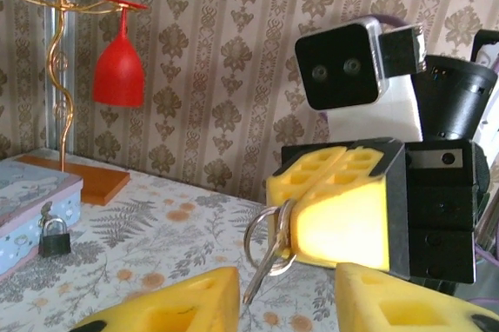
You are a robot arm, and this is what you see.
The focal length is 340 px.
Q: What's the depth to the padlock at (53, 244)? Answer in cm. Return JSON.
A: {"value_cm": 44.3}
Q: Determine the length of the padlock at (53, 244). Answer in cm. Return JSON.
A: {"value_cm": 5.1}
